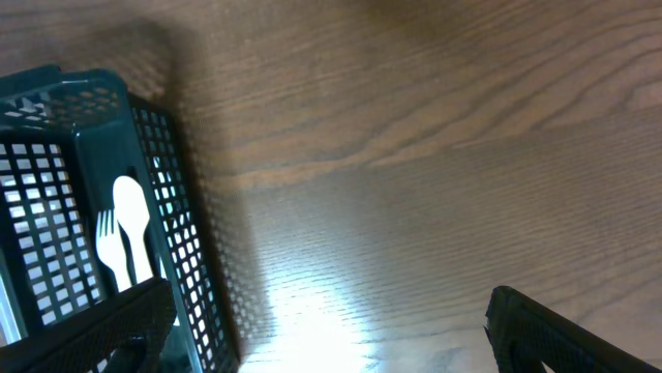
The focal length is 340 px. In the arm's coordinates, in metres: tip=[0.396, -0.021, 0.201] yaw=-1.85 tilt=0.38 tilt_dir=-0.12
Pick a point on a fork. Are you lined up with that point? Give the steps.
Fork: pixel (111, 253)
Spot straight below the gripper: (343, 211)
Offset right in the picture ≈ -0.218 m
Offset up in the picture ≈ -0.042 m
Picture right, in the arm's axes = (cos(yaw), sin(yaw)) = (cos(-1.85), sin(-1.85)) = (-0.276, -0.961)
Picture up, in the arm's axes = (-sin(yaw), cos(yaw)) = (0.961, -0.276)
Move = offset right × picture right + offset up × picture up = -0.218 × (-0.276, -0.961) + (-0.042) × (0.961, -0.276) = (0.020, 0.221) m
Goal = tip + move = (0.396, -0.021) + (0.020, 0.221) = (0.416, 0.200) m
Length of the move = √(0.020² + 0.221²) = 0.222 m
Lined up (within 0.02 m)? 0.222 ≥ 0.02, so no
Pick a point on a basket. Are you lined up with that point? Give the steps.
Basket: pixel (86, 135)
Spot straight below the gripper: (343, 211)
Offset right in the picture ≈ -0.241 m
Offset up in the picture ≈ 0.069 m
Picture right, in the arm's axes = (cos(yaw), sin(yaw)) = (cos(-1.85), sin(-1.85)) = (-0.276, -0.961)
Picture up, in the arm's axes = (-sin(yaw), cos(yaw)) = (0.961, -0.276)
Move = offset right × picture right + offset up × picture up = -0.241 × (-0.276, -0.961) + 0.069 × (0.961, -0.276) = (0.133, 0.213) m
Goal = tip + move = (0.396, -0.021) + (0.133, 0.213) = (0.529, 0.192) m
Length of the move = √(0.133² + 0.213²) = 0.251 m
Lined up (within 0.02 m)? 0.251 ≥ 0.02, so no
